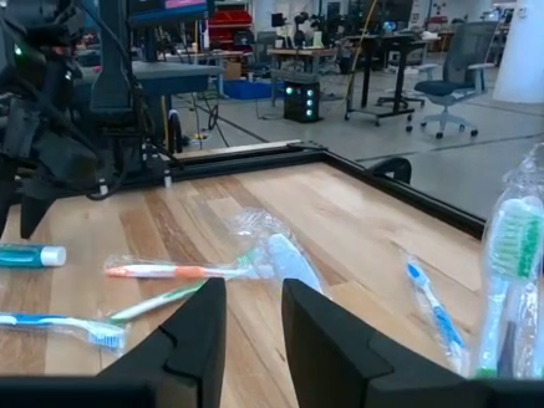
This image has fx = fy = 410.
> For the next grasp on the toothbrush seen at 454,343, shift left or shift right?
right
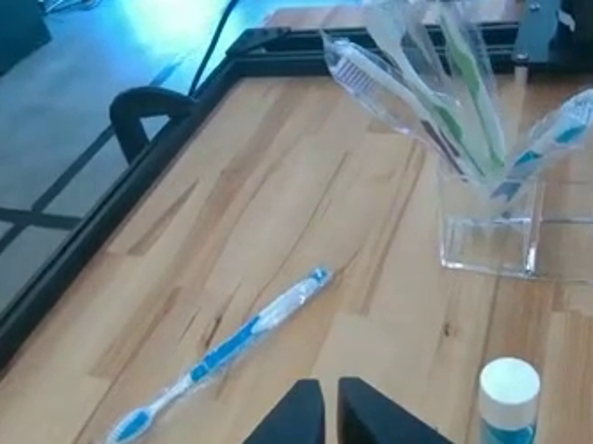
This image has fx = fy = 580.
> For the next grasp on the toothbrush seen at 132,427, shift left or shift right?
left
